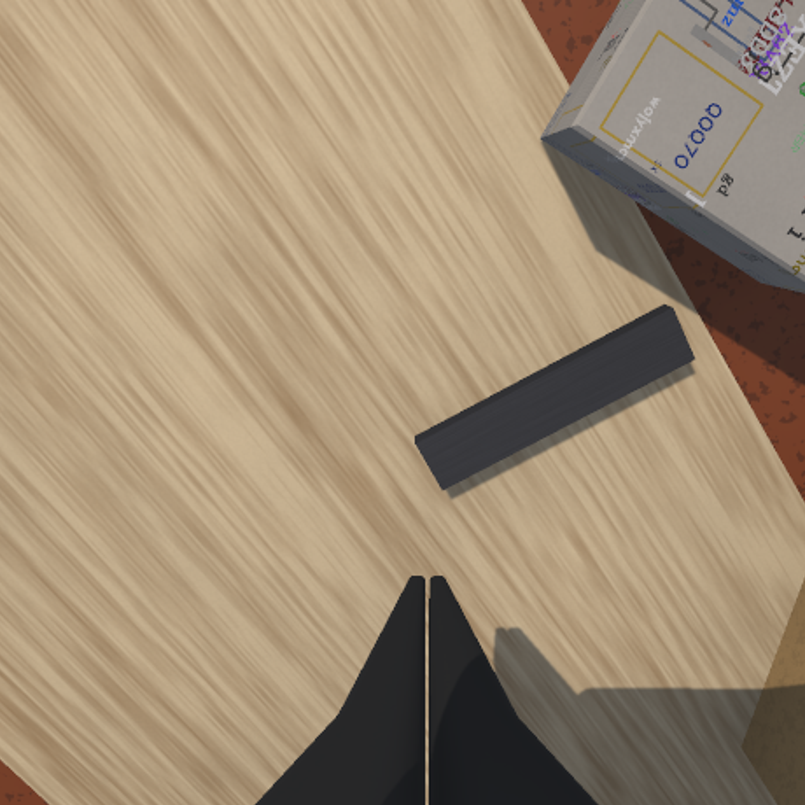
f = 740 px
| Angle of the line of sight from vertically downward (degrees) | 16 |
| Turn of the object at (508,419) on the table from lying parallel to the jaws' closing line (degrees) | 30 |
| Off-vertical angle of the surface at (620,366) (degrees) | 90 |
